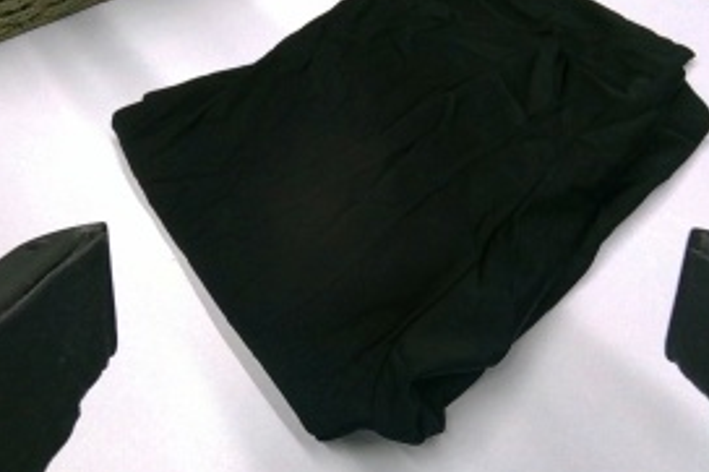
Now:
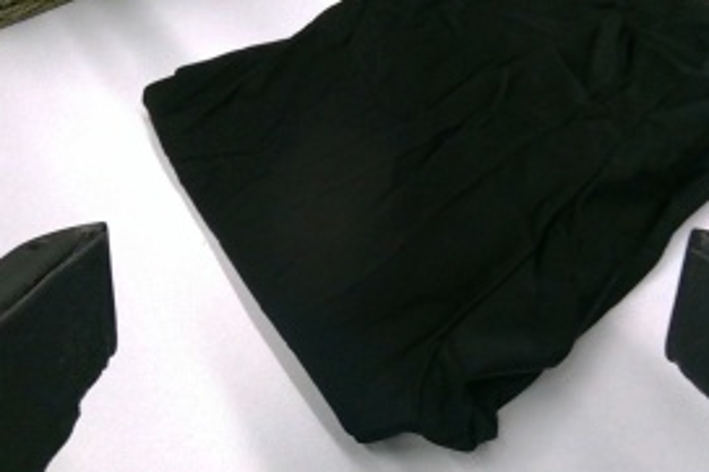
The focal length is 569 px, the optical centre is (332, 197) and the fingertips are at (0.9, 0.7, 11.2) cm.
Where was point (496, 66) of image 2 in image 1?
[444, 90]
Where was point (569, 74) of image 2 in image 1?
[510, 97]
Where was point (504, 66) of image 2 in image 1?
[451, 90]
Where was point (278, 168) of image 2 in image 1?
[242, 188]
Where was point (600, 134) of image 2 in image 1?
[537, 153]
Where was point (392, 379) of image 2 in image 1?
[347, 381]
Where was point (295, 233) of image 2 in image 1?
[259, 249]
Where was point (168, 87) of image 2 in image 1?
[135, 112]
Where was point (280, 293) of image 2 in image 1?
[244, 305]
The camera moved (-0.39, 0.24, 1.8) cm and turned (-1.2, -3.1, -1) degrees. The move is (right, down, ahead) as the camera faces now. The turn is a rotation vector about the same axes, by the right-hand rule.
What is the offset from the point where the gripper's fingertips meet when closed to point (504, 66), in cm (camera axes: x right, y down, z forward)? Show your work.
Same point in image 1: (451, 90)
Lens distortion: small
With the camera's turn undone = (451, 90) rotated by (1.2, 3.1, 1) degrees = (486, 79)
Disparity in x = 486 - 504 = -18 px
Pixels from centre = 486 - 332 = 154 px
Depth = (focal length * move right - pixels from centre * move ahead) / disparity = (569 * (-0.39) - 154 * 1.8) / (-18) = (-221.91 - 277.2) / (-18) = -499.11 / (-18) = 27.7 cm
Right of the camera = (x - centre x) * depth / focal length = (504 - 332) * 27.7 / 569 = 8.4 cm
Down from the camera = (y - centre y) * depth / focal length = (66 - 197) * 27.7 / 569 = -6.4 cm
Offset = (right, down, depth) - fingertips = (8.4, -6.4, 27.7) - (0.9, 0.7, 11.2) = (7.5, -7.1, 16.5) cm
Between the fingers? no
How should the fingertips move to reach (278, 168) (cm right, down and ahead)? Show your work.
Same point in image 1: (242, 188)
Lens distortion: small
With the camera's turn undone = (242, 188) rotated by (1.2, 3.1, 1) degrees = (274, 175)
Disparity in y = 175 - 168 = 7 px, too small to triangulate
Estimated depth: about 24.8 cm
Right of the camera = (x - centre x) * depth / focal length = (278 - 332) * 24.8 / 569 = -2.4 cm
Down from the camera = (y - centre y) * depth / focal length = (168 - 197) * 24.8 / 569 = -1.3 cm
Offset = (right, down, depth) - fingertips = (-2.4, -1.3, 24.8) - (0.9, 0.7, 11.2) = (-3.3, -2.0, 13.6) cm
Between the fingers? no
